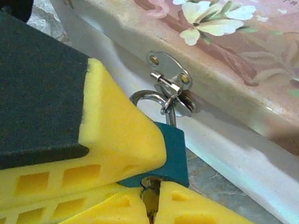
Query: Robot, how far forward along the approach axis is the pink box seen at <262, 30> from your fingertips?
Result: 0.032 metres
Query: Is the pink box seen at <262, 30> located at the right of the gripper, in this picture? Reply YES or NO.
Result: YES
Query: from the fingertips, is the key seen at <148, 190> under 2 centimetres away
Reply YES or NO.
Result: YES
